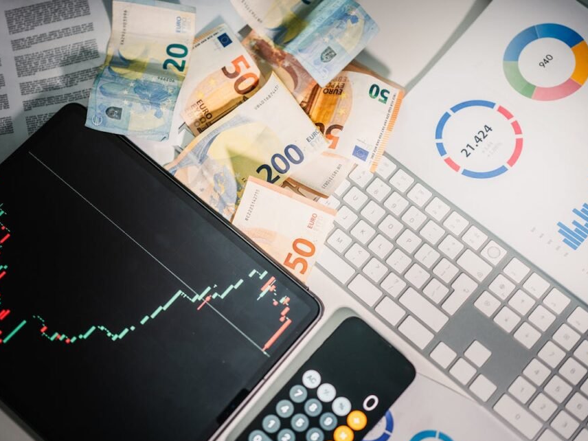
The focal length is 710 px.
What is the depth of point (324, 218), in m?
0.529
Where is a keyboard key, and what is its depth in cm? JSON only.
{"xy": [517, 416], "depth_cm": 49.9}
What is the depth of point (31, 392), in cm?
48.6
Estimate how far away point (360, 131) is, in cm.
54.9
